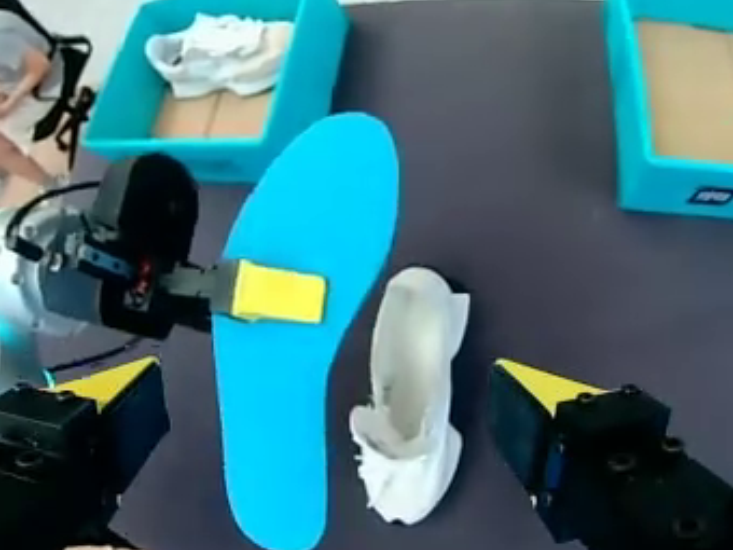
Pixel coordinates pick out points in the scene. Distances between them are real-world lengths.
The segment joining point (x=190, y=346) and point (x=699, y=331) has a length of 68.4 centimetres.
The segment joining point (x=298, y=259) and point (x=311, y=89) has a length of 42.5 centimetres.
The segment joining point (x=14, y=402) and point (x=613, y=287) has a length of 54.5 centimetres.
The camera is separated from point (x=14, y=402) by 6.5 centimetres.
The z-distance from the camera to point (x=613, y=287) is 47.9 centimetres.
